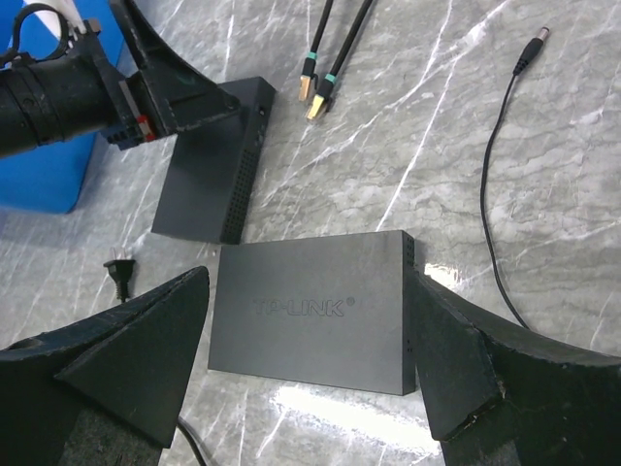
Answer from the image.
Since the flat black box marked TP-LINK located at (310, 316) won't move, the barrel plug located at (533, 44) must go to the left in the image to meet it.
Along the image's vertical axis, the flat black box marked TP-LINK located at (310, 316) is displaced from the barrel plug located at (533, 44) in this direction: down.
